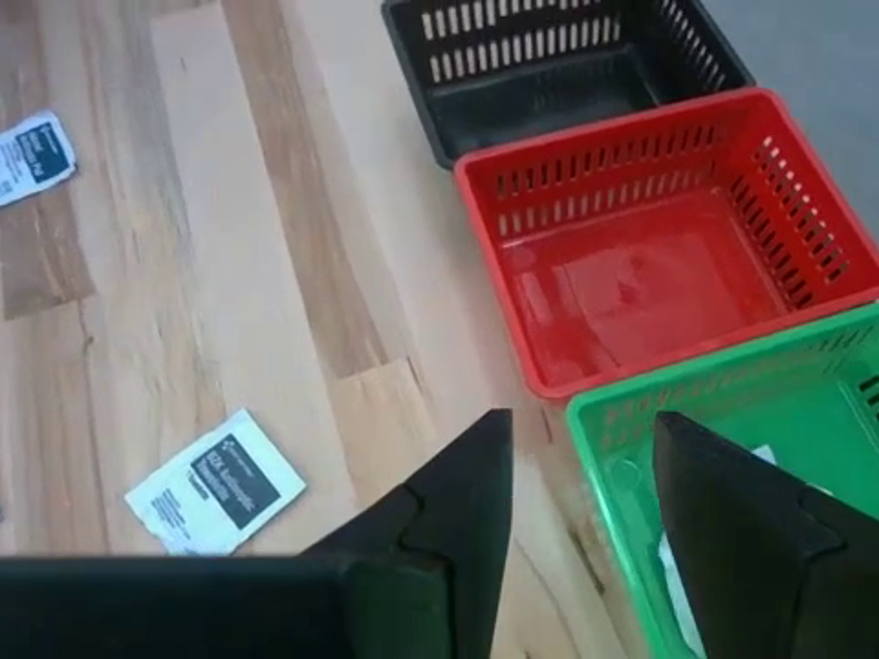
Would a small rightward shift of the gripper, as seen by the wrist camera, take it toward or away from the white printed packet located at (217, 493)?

away from

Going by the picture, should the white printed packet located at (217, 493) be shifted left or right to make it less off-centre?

right

